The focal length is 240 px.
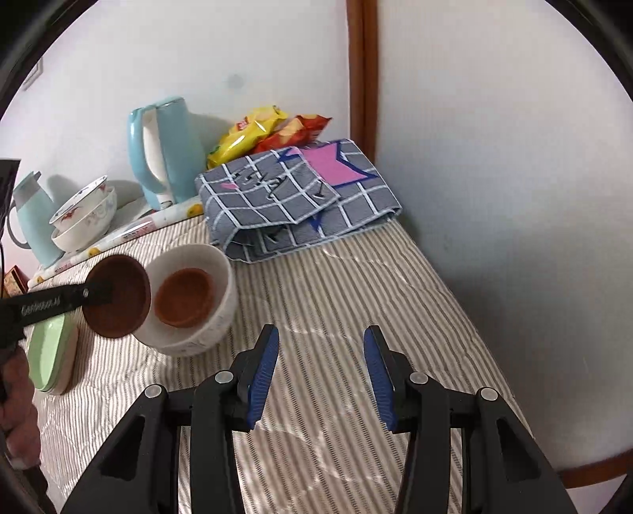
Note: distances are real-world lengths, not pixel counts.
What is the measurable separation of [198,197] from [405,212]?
427 millimetres

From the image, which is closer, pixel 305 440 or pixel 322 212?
pixel 305 440

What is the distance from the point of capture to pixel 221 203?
0.922 ft

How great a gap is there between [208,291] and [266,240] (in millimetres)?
112

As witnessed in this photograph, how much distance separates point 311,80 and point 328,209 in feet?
1.19

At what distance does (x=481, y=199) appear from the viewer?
0.30 meters

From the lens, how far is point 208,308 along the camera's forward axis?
0.21 m

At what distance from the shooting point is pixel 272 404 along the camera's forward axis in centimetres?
18.8

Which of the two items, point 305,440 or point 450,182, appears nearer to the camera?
point 305,440

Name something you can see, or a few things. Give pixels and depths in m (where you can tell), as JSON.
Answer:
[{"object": "white bowl", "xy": [222, 285]}, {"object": "pale thermos jug", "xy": [34, 218]}, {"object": "held brown dish", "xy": [119, 297], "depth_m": 0.154}]

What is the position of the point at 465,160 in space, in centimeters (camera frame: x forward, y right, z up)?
(30.0, 22.0, 16.8)

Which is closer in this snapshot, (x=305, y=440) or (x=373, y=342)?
(x=373, y=342)

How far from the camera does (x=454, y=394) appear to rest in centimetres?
7.0

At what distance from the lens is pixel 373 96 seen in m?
0.45

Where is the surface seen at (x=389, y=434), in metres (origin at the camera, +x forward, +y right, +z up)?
(0.167, 0.057, -0.139)

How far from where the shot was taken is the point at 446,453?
43mm

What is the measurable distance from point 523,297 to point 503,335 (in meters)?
0.08

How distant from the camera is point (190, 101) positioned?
374 millimetres
